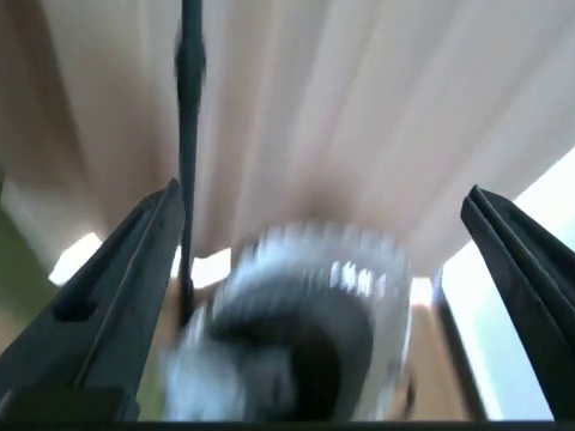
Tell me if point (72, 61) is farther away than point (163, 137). No
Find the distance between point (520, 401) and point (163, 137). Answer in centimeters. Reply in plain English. roughly 96.1 cm
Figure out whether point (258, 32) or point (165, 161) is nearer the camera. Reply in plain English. Pretty sure it's point (258, 32).
